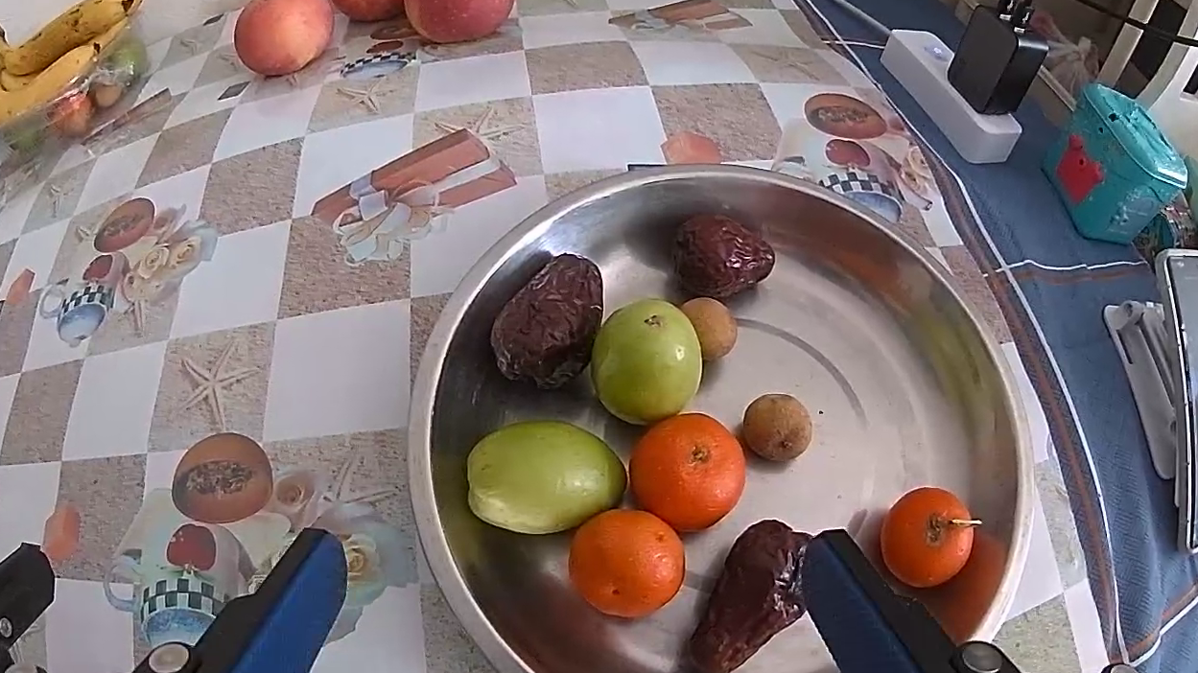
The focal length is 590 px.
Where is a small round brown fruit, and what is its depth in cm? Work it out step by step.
Position in the image: (777, 425)
Endpoints: (776, 394), (776, 461)
Size in the image = 461 - 394 = 67 px
True size ≈ 2.3 cm
Distance from the camera = focal length · true size / size in the image = 590 · 2.3 / 67 = 20.3 cm
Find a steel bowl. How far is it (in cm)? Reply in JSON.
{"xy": [857, 325], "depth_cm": 22.9}
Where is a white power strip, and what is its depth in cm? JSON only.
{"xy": [916, 57], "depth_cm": 29.8}
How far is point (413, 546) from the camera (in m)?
0.195
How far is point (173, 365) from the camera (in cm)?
23.1
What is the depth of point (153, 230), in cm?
26.9
